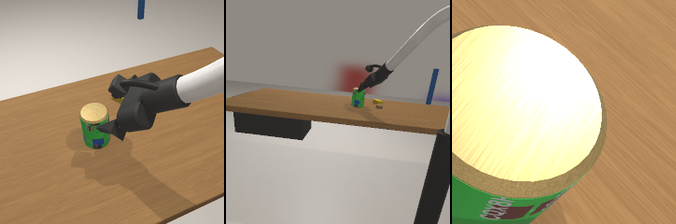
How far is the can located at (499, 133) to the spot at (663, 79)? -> 23.2 cm
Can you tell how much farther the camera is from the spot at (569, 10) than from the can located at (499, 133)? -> 21.0 cm
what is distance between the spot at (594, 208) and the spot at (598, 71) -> 11.4 cm
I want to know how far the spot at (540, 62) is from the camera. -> 14.2 cm
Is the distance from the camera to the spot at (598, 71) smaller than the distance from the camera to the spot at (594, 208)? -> No
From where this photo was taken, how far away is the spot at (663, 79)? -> 32.4 cm
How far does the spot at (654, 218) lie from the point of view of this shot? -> 25.4 cm
